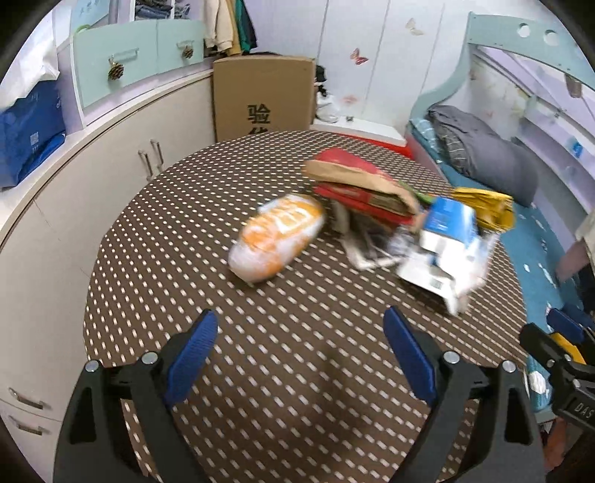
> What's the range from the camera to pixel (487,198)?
Approximately 208 mm.
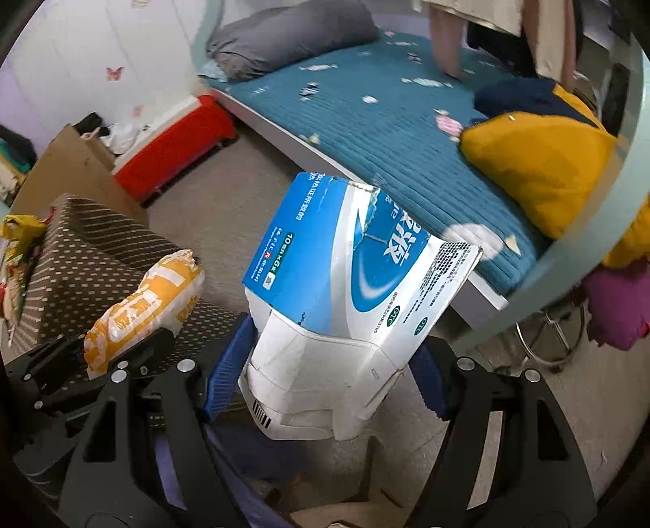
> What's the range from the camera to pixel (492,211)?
Approximately 358 mm.
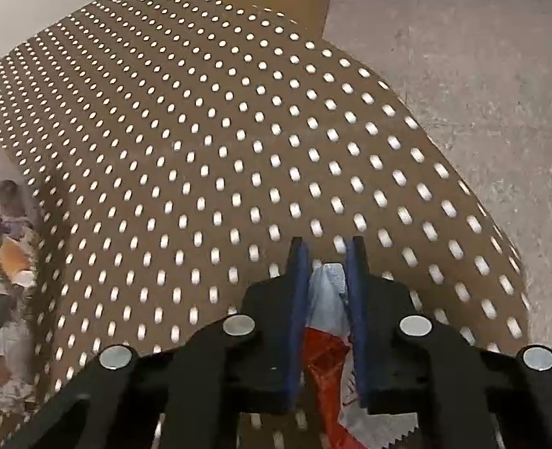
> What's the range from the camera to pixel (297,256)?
Approximately 110 mm.
